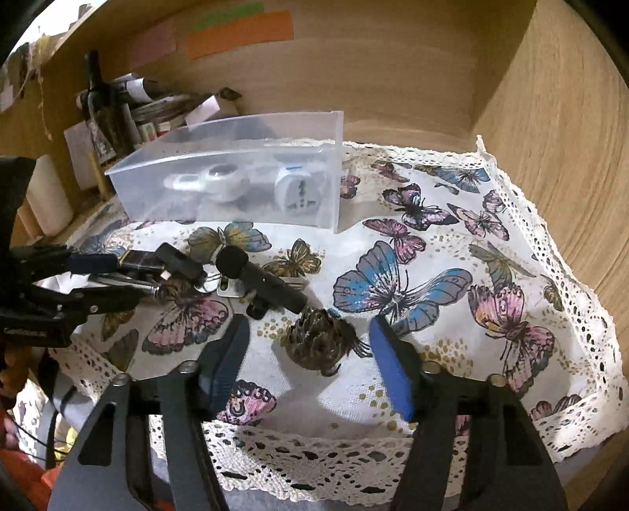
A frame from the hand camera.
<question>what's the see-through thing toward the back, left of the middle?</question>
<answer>a clear plastic container</answer>
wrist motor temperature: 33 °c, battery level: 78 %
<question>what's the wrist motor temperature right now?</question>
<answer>33 °c</answer>
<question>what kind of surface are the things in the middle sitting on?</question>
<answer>they're on a white cloth with a butterfly print and lace edging.</answer>
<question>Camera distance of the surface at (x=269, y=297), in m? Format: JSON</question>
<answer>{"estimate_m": 0.140}</answer>
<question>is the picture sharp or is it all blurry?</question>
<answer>it's fairly sharp, with the butterfly patterns easy to make out.</answer>
